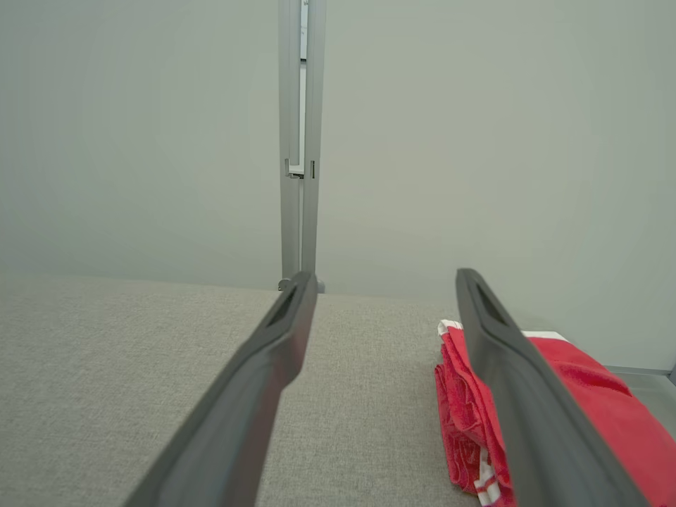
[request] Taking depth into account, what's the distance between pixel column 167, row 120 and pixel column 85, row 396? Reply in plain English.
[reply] Straight-line distance, pixel column 167, row 120 to pixel column 85, row 396: 56.0 cm.
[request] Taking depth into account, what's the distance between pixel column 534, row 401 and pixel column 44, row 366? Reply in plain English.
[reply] Straight-line distance, pixel column 534, row 401 to pixel column 44, row 366: 40.5 cm.
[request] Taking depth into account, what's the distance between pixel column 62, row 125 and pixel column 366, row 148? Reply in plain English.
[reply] Straight-line distance, pixel column 62, row 125 to pixel column 366, row 148: 60.2 cm.
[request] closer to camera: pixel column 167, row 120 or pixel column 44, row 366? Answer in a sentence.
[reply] Out of pixel column 167, row 120 and pixel column 44, row 366, closest to the camera is pixel column 44, row 366.
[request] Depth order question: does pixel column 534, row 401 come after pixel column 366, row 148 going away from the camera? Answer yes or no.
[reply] no
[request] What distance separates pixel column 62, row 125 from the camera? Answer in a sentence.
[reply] The z-distance from the camera to pixel column 62, row 125 is 72.0 cm.
